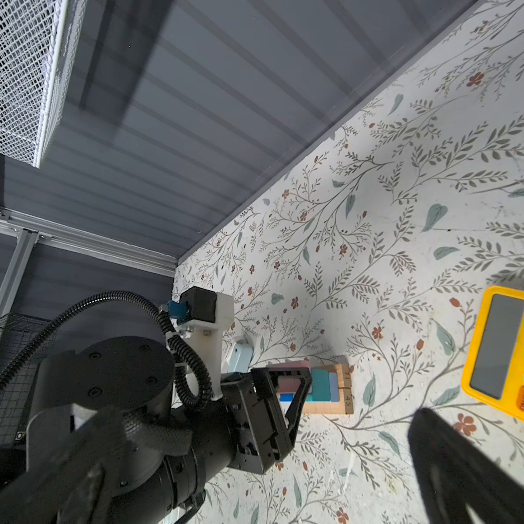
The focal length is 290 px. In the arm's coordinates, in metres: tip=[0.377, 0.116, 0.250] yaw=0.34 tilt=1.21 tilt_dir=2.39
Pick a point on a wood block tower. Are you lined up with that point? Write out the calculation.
Wood block tower: pixel (344, 391)
Spot straight below the gripper: (503, 426)
Error right in the image ≈ -0.137 m
Error up in the image ≈ 0.036 m
Image right, in the arm's axes = (cos(yaw), sin(yaw)) = (cos(0.34), sin(0.34)) = (0.943, 0.333)
Image up, in the arm's axes = (-sin(yaw), cos(yaw)) = (-0.333, 0.943)
Move = error right × image right + error up × image up = -0.137 × (0.943, 0.333) + 0.036 × (-0.333, 0.943) = (-0.141, -0.012) m
Target = tip + move = (0.377, 0.116) + (-0.141, -0.012) = (0.236, 0.104) m
Length of the move = √((-0.141)² + (-0.012)²) = 0.142 m
Lined up (within 0.02 m)? 0.142 ≥ 0.02, so no
